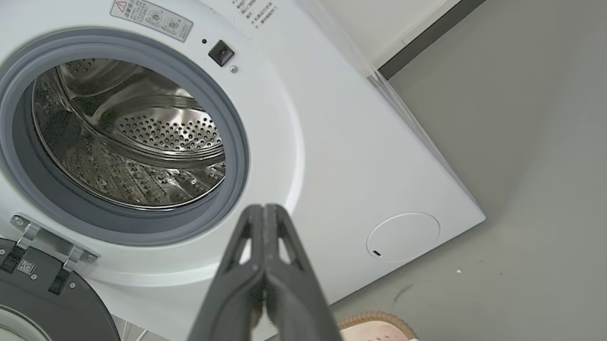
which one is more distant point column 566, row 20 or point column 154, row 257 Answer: Point column 566, row 20
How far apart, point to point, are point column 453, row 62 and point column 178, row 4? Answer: 74.0 cm
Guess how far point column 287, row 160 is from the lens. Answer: 51.3 cm
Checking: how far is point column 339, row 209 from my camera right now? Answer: 55.8 cm
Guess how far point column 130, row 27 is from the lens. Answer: 39.5 cm
